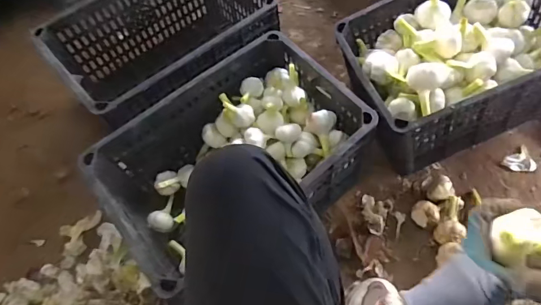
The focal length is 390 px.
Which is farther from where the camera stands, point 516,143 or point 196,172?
point 516,143

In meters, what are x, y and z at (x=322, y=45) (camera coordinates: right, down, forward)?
(0.146, -0.297, 1.052)

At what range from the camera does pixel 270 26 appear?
90.0 centimetres

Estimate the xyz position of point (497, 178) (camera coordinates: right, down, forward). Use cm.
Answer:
(50.8, 5.8, 83.4)

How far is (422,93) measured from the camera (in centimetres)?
68.1

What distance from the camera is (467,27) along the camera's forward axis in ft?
2.31

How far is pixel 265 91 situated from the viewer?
0.81m

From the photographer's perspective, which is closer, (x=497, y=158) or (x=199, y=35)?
(x=497, y=158)

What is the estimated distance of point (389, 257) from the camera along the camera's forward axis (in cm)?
76.4

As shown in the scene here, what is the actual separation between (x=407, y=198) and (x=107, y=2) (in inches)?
31.77

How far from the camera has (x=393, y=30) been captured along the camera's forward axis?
84.0 centimetres

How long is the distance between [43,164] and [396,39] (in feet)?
3.22

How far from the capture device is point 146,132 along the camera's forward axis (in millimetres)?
751

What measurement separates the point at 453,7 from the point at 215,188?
2.283ft

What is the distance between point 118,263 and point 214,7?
691 mm

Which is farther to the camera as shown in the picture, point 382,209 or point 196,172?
point 382,209

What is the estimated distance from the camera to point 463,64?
2.294 feet

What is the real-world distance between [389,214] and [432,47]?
35.1cm

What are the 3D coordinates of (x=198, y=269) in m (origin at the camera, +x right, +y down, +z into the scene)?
(-0.075, 0.124, 0.432)

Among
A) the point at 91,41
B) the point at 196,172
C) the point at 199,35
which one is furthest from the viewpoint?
the point at 199,35

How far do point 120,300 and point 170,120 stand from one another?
346 mm

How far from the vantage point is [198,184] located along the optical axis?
41.9 centimetres

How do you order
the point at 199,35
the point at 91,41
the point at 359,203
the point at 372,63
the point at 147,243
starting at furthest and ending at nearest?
the point at 199,35 > the point at 91,41 > the point at 359,203 > the point at 372,63 > the point at 147,243
